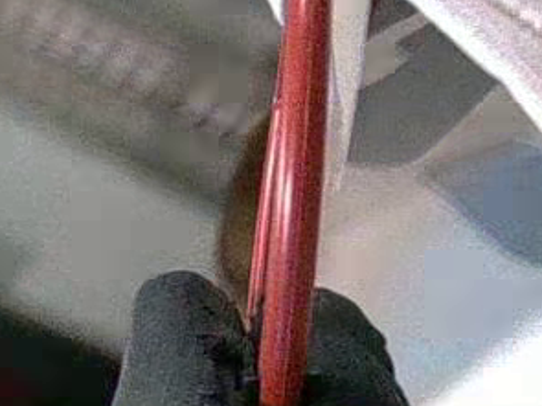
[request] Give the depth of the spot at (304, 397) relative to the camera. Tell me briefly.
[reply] Estimated at 2.6 inches.
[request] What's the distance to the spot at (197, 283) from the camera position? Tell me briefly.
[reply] 3.2 inches or so.
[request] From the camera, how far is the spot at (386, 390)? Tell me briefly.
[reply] Roughly 2.7 inches.
